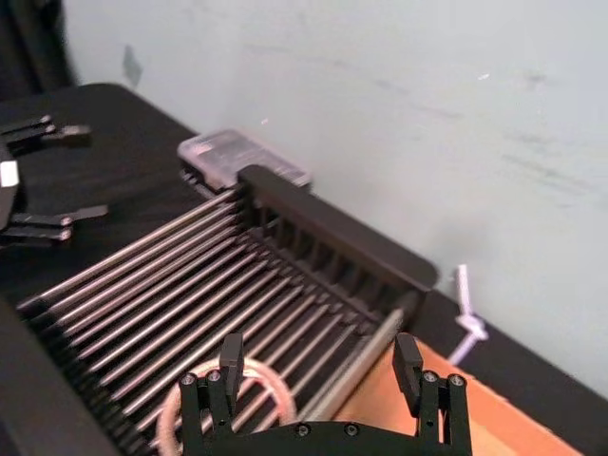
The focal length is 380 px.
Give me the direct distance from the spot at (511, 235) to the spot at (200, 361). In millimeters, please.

285 millimeters

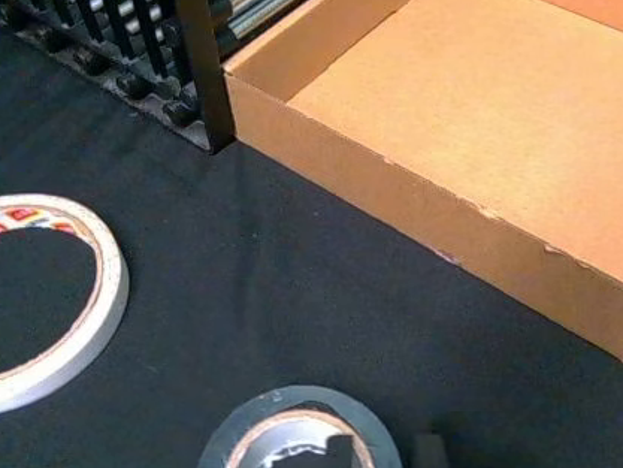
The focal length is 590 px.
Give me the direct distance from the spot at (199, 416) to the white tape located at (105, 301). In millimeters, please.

56 millimeters

